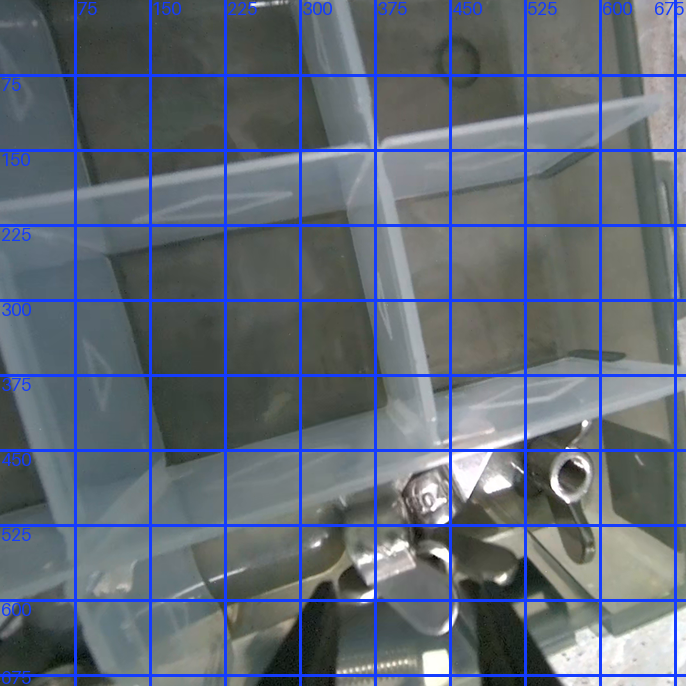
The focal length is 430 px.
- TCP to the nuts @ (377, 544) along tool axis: 3 cm
